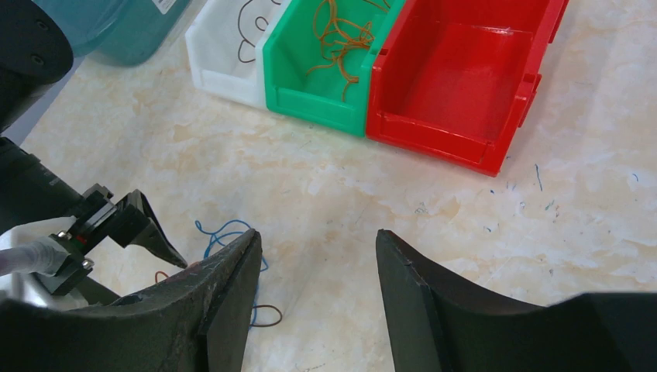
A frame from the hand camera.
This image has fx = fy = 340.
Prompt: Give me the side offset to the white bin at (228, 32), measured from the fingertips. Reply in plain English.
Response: It comes to 0.121 m to the left.

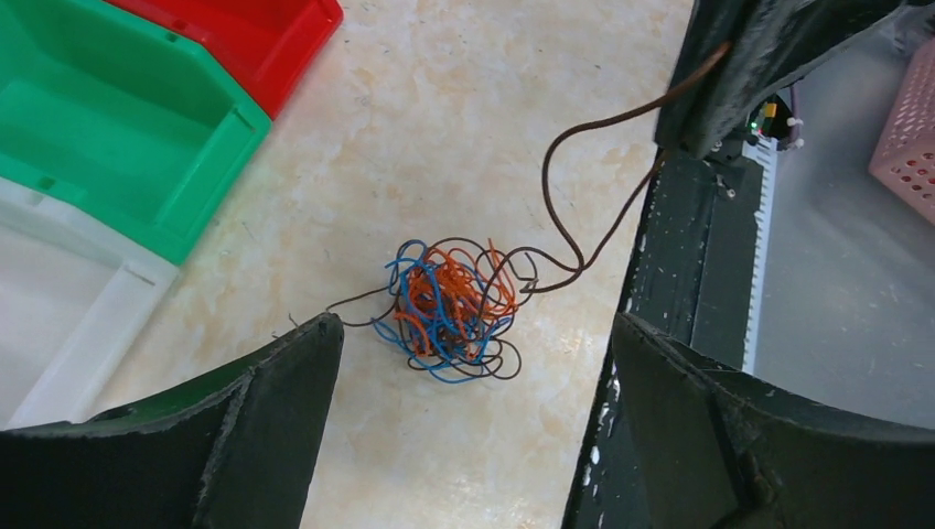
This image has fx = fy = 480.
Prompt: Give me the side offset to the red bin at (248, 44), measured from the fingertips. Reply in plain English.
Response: It comes to 0.186 m to the left.

